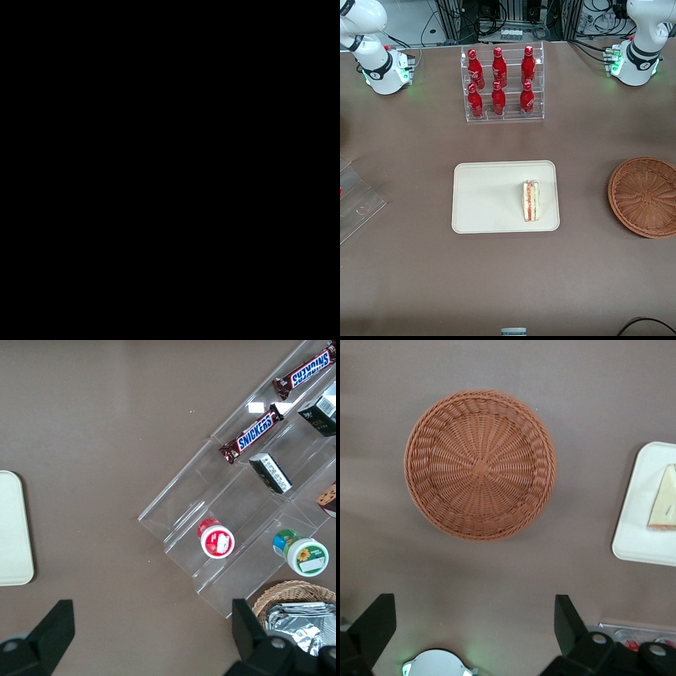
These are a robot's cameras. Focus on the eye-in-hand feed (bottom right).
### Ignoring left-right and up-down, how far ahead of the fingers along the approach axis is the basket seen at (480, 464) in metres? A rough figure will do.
About 0.42 m.

